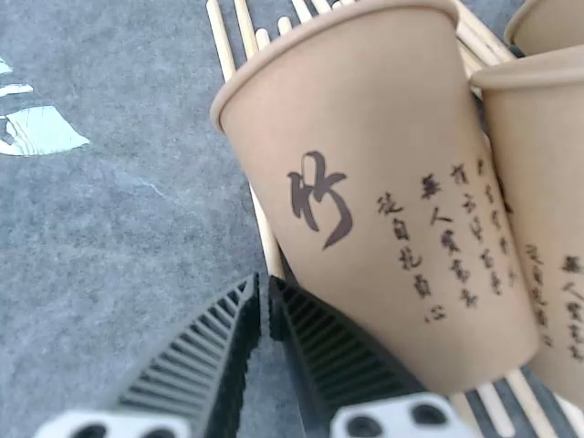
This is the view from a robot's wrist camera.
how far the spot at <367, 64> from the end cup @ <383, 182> Around 26 mm.
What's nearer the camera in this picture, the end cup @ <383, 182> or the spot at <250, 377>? The end cup @ <383, 182>.
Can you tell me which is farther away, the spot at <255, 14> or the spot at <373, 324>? The spot at <255, 14>.
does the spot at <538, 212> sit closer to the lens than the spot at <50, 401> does Yes.
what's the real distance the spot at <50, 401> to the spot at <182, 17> Around 160 mm.
